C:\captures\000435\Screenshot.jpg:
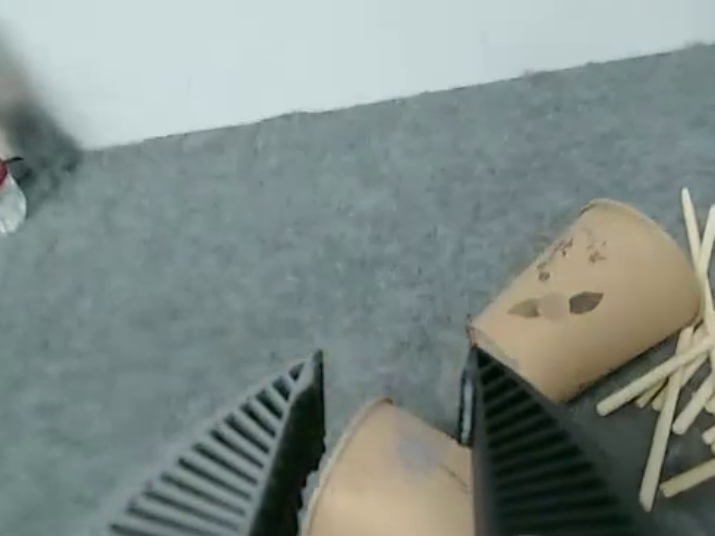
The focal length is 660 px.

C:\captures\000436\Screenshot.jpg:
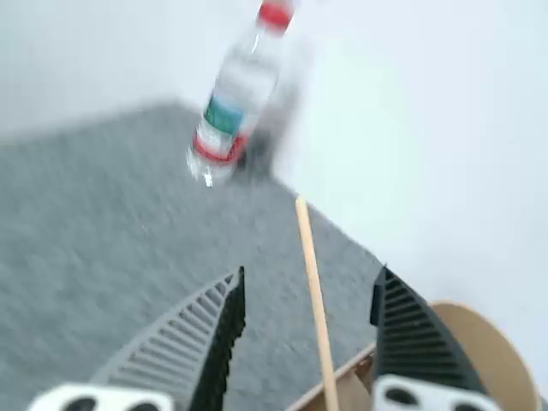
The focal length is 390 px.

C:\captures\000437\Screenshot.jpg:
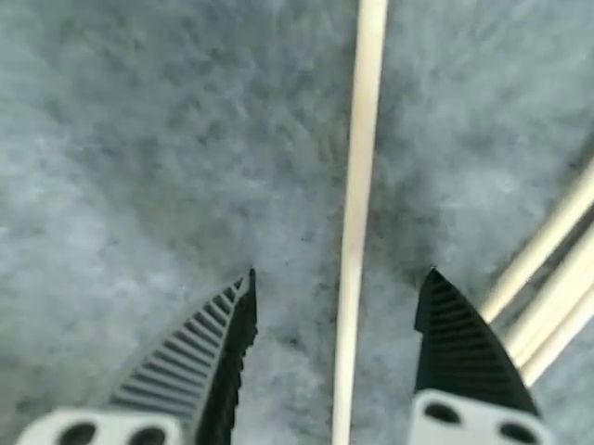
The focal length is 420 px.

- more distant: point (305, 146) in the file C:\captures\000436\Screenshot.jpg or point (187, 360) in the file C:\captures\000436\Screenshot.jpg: Point (305, 146) in the file C:\captures\000436\Screenshot.jpg.
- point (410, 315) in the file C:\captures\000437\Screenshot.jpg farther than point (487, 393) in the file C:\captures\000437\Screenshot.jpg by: 5.0 centimeters.
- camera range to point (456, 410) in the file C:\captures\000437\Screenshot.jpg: 7.3 centimeters.
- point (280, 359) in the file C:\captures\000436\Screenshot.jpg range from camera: 34.4 centimeters.
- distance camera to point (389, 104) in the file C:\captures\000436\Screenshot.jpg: 41.9 centimeters.
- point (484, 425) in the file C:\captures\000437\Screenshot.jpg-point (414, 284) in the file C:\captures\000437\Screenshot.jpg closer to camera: Point (484, 425) in the file C:\captures\000437\Screenshot.jpg.
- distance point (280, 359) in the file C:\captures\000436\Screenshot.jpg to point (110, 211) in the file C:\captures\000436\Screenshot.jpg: 21.0 centimeters.
